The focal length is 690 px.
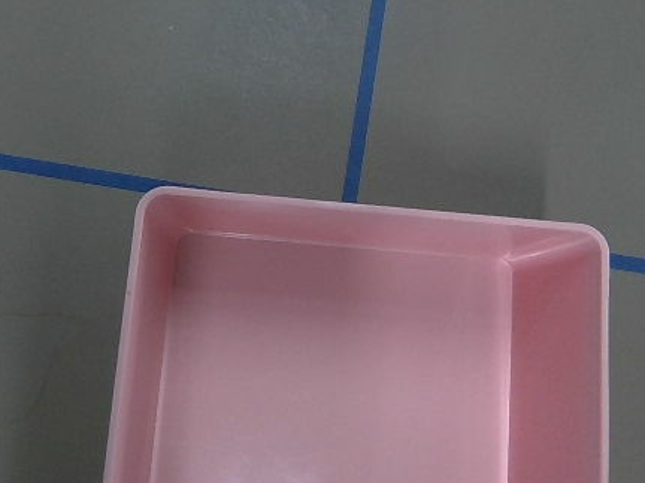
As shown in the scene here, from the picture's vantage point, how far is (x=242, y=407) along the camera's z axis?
43.7cm

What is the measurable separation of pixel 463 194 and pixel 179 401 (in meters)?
0.229

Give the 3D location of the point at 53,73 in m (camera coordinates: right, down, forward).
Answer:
(-0.179, -0.111, 0.445)

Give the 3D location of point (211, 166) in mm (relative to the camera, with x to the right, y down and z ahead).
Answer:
(-74, -50, 451)

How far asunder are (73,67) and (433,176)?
25.2 cm

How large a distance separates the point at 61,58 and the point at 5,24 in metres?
0.045

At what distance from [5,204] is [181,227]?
0.116 metres

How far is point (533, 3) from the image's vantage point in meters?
0.489

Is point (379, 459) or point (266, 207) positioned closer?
point (266, 207)

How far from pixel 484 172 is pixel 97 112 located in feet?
0.861

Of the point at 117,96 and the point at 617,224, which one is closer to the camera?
the point at 117,96

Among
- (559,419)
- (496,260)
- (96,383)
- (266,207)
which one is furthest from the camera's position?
(496,260)

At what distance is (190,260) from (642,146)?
32.1cm

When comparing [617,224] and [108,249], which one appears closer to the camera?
[108,249]

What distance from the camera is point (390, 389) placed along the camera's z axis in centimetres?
44.9

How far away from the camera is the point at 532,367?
0.433 meters

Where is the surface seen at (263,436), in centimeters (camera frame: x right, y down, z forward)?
(-3.7, 12.1, 43.7)

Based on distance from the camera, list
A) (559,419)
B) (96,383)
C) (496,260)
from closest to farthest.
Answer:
1. (559,419)
2. (96,383)
3. (496,260)

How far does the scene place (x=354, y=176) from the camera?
46.2cm

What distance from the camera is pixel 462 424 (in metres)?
0.452

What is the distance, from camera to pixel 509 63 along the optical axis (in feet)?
1.584

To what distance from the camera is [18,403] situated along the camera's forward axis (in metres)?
0.424

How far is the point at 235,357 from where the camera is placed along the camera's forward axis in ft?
1.441
